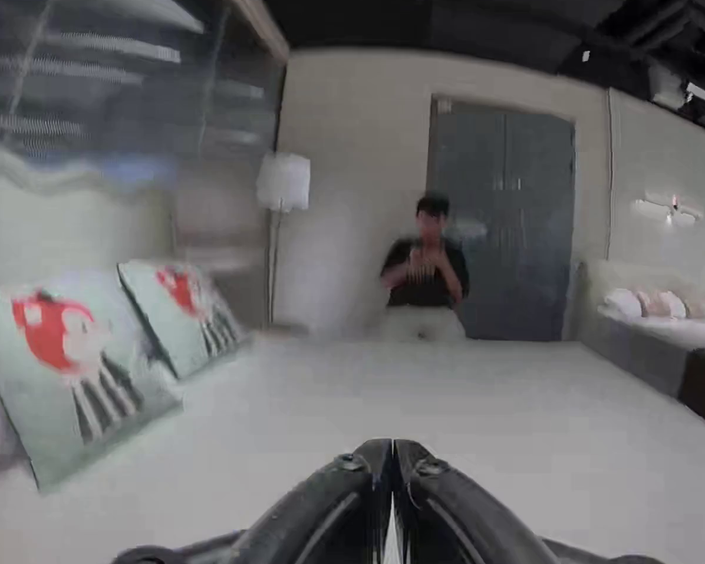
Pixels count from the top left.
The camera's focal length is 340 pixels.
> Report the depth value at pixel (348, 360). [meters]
1.129 meters.
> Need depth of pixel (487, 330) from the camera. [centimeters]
290.0 centimeters.
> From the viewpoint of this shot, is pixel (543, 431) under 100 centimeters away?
Yes.
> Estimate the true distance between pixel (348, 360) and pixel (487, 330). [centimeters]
217.7 centimeters.
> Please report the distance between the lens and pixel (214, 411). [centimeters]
72.3 centimeters.
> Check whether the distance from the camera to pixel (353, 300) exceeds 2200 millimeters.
Yes.
